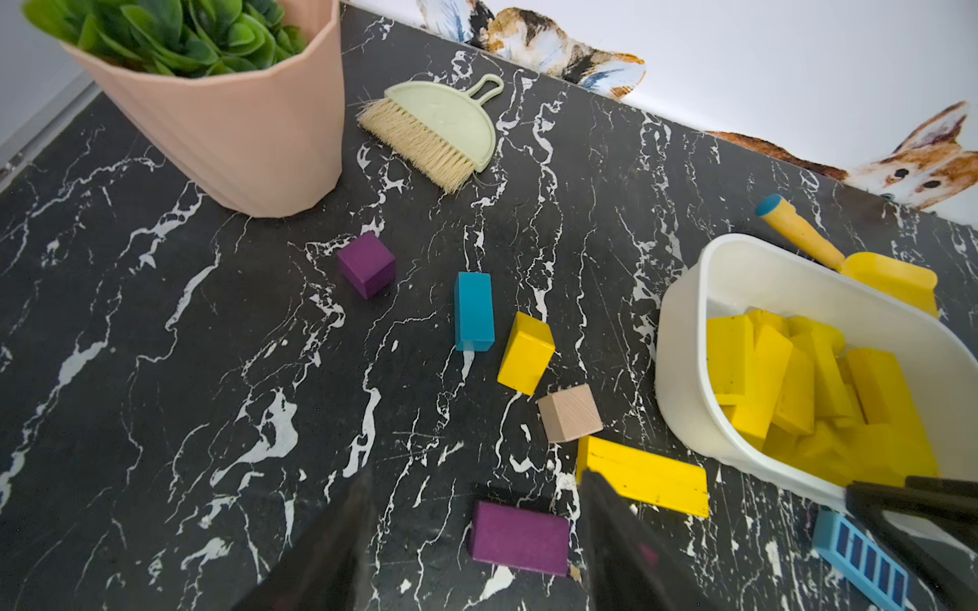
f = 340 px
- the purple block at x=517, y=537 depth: 0.204 m
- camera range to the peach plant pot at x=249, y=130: 0.186 m
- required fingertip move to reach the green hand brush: left by 0.047 m, up by 0.082 m, forward by 0.306 m
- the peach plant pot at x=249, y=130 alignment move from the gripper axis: left by 0.124 m, up by 0.080 m
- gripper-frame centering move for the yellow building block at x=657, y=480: right by 0.122 m, down by 0.121 m
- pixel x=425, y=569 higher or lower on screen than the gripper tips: lower
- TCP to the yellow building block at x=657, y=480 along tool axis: 0.093 m
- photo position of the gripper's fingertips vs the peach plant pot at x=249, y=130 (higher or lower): lower
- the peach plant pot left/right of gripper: left
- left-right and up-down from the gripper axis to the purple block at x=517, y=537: right by 0.023 m, down by 0.124 m
